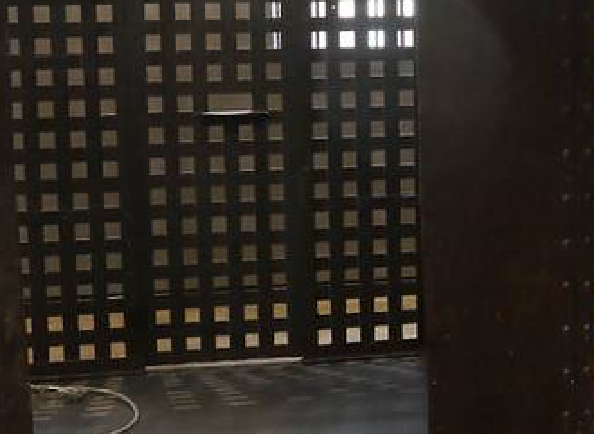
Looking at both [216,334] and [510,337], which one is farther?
[216,334]

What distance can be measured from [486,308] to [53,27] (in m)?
2.48

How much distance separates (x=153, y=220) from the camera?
5584 mm

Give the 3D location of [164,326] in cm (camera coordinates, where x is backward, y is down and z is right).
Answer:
(-568, 45, -54)

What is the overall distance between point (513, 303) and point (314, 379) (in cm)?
193

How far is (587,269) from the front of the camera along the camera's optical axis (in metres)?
3.66

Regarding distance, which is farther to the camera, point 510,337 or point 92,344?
point 92,344

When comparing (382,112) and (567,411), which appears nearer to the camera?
(567,411)

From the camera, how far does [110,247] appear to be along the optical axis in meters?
5.56

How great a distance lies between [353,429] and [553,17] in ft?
6.02

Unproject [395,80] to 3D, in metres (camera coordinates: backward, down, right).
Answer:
(-5.59, -0.56, 0.40)

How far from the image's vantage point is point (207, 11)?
546 centimetres

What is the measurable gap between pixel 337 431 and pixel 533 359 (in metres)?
1.25

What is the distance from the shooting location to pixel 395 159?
563 cm

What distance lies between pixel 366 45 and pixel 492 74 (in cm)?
198

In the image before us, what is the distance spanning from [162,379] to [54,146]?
1023 mm

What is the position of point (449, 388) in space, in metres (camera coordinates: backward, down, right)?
(-3.70, 0.47, 0.42)

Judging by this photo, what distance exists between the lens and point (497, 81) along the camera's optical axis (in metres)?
3.61

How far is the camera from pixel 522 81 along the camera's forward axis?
3.61m

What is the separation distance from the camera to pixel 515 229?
3651mm

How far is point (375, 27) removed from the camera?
5542 millimetres
